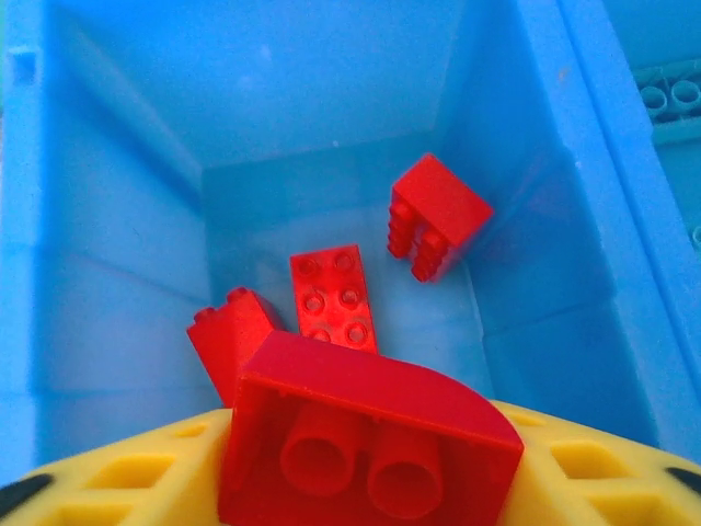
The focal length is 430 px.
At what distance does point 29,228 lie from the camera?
0.105 meters

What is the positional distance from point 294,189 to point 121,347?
119mm

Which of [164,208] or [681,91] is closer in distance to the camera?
[164,208]

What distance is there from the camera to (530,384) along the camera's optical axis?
0.149 metres

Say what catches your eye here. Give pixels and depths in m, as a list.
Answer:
- dividing wall (570, 219): 0.108 m
- blue bin (99, 274): 0.126 m

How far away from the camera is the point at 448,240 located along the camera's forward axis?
149 millimetres

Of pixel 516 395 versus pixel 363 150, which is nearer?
pixel 516 395

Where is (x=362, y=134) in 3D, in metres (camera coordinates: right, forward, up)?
(0.005, 0.219, 0.066)

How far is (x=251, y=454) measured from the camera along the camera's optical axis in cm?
7.3

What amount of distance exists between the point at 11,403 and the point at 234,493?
0.060 m

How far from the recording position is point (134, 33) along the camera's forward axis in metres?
0.139

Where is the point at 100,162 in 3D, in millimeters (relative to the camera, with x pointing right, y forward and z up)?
(-81, 136, 32)

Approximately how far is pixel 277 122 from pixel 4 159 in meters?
0.112

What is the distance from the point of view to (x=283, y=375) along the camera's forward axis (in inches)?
2.69

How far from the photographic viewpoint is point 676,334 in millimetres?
92

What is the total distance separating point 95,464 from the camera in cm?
6.8

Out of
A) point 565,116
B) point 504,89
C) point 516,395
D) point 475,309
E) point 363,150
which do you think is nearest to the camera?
point 565,116

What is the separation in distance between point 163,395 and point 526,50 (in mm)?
157
